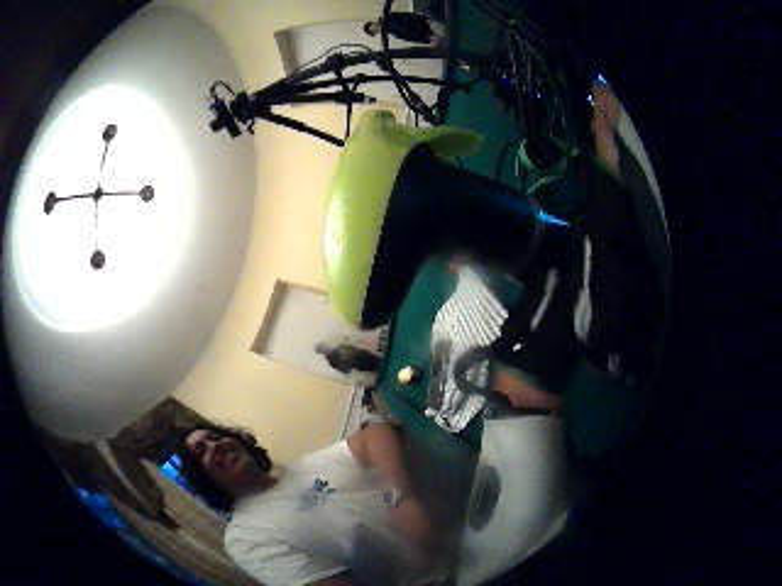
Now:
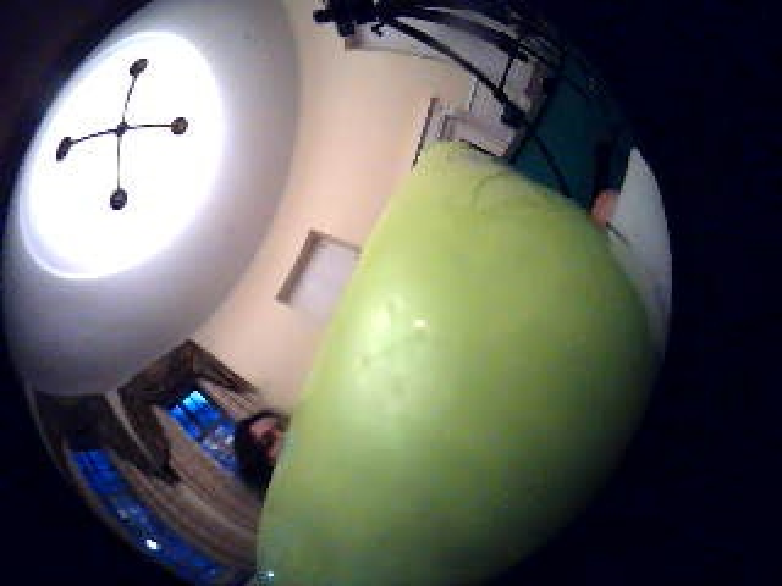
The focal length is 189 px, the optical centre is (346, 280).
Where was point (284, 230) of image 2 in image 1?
[253, 284]
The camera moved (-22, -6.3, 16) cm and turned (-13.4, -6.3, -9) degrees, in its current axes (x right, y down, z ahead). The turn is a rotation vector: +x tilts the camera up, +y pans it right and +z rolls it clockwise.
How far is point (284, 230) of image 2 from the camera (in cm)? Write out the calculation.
Same point in image 1: (253, 284)
Lens distortion: small
With the camera's turn undone = (253, 284) rotated by (13.4, 6.3, 9) degrees = (279, 227)
Disparity in x = 279 - 284 = -5 px, too small to triangulate
Depth ≈ 365.2 cm
